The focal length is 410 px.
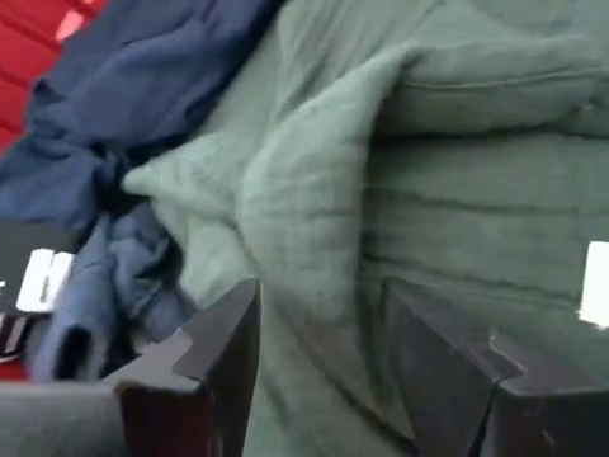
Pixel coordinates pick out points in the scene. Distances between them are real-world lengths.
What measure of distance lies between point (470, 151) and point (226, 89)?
10.8 cm

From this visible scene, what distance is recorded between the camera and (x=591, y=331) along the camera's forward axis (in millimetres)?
101

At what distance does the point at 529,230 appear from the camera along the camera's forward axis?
0.110m

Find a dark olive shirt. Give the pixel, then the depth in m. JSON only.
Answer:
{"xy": [449, 191], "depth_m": 0.121}

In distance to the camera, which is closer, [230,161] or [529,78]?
[529,78]

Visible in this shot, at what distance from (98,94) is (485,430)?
0.181 meters

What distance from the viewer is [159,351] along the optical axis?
64mm

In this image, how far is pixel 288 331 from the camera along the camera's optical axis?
117mm

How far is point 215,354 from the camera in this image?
0.206 ft

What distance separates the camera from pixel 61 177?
181 millimetres

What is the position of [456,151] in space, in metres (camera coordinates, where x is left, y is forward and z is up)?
(-0.044, 0.123, 0.022)

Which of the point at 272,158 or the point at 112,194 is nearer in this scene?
the point at 272,158

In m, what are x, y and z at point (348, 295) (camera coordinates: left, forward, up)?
(-0.011, 0.106, -0.017)

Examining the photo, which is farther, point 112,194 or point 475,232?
point 112,194

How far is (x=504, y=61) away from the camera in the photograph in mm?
103

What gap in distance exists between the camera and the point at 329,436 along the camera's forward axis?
111 mm

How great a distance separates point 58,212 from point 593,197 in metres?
0.193

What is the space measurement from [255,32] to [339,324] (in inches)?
5.04
